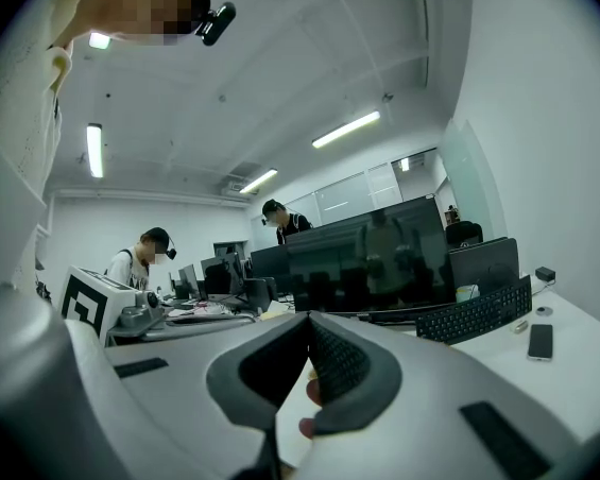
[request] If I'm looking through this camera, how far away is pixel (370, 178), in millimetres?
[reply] The depth is 2763 millimetres.
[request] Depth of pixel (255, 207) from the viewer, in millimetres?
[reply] Estimated at 4601 millimetres.
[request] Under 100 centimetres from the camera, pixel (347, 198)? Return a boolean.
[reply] false
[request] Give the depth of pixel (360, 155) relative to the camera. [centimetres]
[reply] 280.1 centimetres from the camera.
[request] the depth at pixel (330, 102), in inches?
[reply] The camera is 89.2 inches from pixel (330, 102).
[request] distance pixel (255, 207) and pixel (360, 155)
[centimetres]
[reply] Estimated: 317.0 centimetres.
